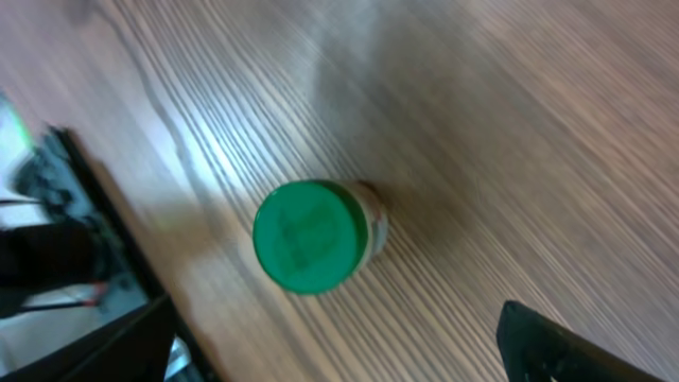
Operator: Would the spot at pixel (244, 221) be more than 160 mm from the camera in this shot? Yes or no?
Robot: yes
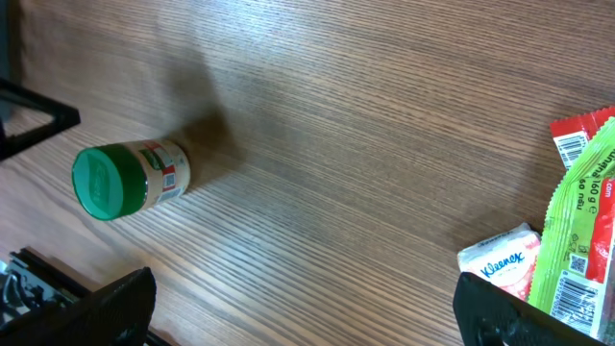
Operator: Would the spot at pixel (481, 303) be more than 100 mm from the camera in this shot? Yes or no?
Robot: no
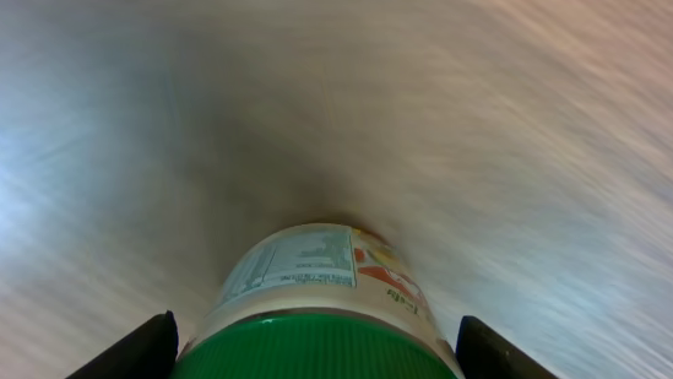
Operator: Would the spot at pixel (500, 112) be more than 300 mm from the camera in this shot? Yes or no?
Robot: no
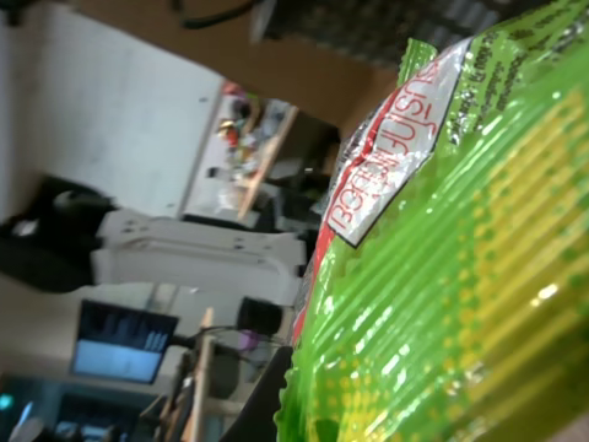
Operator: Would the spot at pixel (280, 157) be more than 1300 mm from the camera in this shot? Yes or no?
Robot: yes
